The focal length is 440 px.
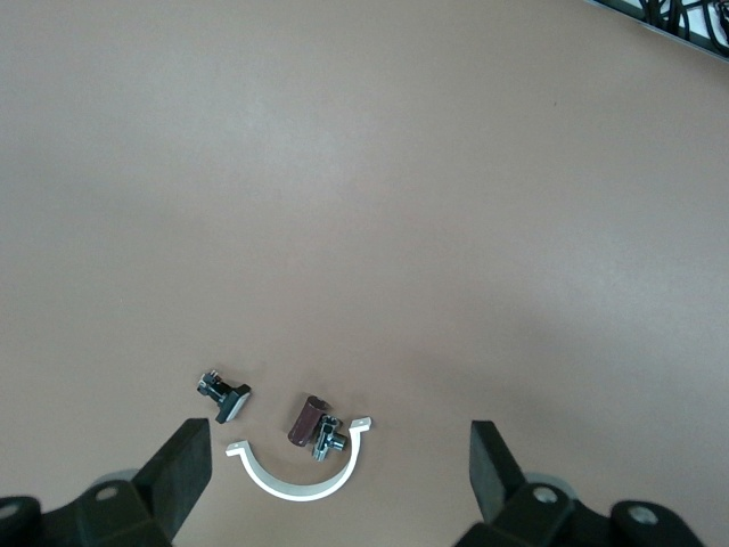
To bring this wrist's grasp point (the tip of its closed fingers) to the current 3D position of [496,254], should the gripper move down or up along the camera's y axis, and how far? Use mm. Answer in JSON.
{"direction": "up", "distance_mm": 92}

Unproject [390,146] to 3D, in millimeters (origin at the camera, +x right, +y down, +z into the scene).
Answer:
(27, -162, 543)

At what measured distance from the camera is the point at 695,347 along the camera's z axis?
54.8 centimetres

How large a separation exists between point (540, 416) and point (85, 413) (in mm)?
625

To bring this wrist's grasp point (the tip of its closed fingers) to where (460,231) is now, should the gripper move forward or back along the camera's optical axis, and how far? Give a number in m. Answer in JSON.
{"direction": "forward", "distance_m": 0.387}

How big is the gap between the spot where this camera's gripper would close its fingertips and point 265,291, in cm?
43.5

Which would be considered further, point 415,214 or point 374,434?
point 374,434

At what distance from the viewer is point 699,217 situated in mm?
528

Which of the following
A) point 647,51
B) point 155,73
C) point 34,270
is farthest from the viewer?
point 34,270

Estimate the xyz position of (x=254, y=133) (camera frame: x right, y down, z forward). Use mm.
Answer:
(-143, -181, 553)

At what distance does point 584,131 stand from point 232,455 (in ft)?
2.037

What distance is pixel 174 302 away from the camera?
1.934ft

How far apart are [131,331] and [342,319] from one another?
291 millimetres

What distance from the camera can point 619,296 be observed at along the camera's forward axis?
1.796 feet

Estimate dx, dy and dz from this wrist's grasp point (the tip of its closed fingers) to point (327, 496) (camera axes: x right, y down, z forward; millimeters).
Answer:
(-46, 240, 445)

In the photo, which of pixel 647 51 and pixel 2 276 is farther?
pixel 2 276

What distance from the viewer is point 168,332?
59.5cm

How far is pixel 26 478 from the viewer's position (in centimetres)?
63.5

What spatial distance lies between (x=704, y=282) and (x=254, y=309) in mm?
566

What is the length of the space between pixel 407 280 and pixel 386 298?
0.034m

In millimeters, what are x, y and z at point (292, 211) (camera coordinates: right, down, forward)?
(-97, -85, 563)

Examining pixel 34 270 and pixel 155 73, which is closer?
pixel 155 73

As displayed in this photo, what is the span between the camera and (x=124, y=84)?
556 millimetres

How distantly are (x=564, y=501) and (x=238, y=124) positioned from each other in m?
0.554

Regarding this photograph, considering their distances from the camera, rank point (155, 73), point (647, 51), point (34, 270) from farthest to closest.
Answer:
point (34, 270) → point (155, 73) → point (647, 51)

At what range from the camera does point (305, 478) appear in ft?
1.994

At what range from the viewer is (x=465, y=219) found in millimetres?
549
